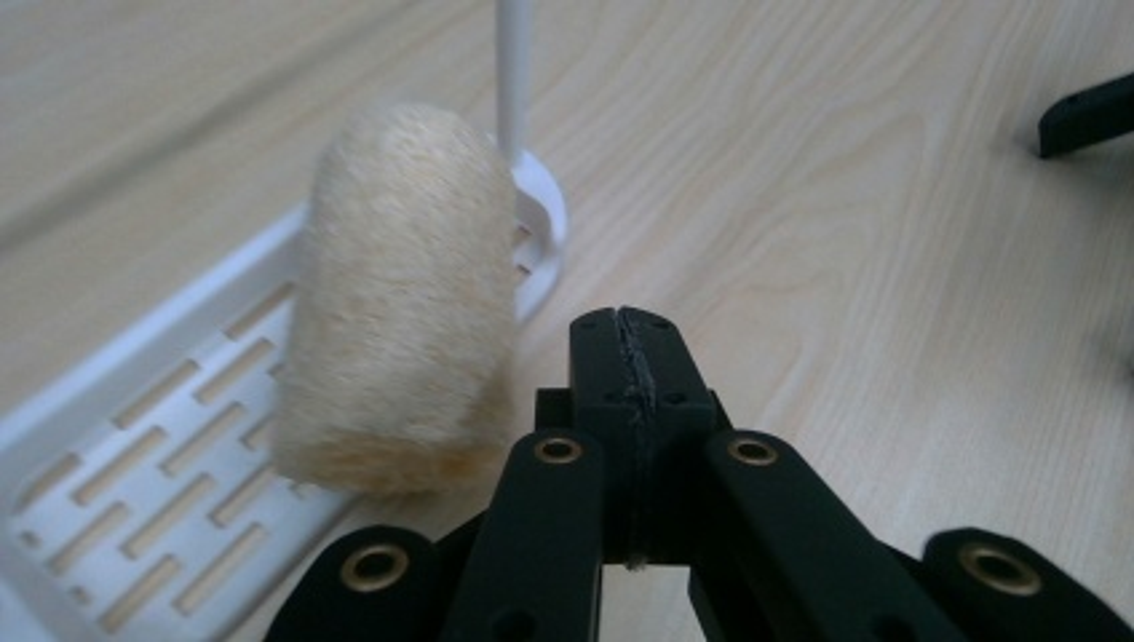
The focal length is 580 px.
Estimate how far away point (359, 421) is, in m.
0.114
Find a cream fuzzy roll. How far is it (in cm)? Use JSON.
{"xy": [399, 287], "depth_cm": 11.7}
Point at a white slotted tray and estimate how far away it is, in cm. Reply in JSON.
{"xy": [121, 442], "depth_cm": 13.9}
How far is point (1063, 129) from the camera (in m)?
0.217
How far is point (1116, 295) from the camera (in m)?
0.199
